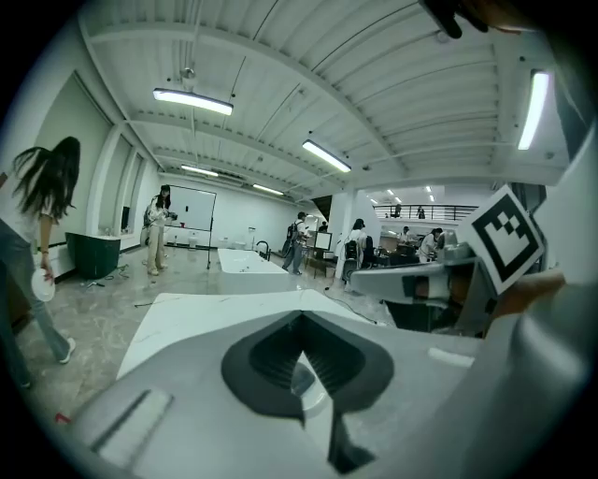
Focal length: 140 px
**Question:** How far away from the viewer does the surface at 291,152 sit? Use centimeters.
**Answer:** 289.4cm.

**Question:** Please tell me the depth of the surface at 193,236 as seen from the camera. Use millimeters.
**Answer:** 4004mm.

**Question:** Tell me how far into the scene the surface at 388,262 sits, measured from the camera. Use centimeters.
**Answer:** 241.7cm.

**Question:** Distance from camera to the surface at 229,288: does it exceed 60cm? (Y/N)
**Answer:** Y.

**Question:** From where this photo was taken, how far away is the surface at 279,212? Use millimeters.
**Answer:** 5287mm.

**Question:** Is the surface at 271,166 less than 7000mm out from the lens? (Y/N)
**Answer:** Y.

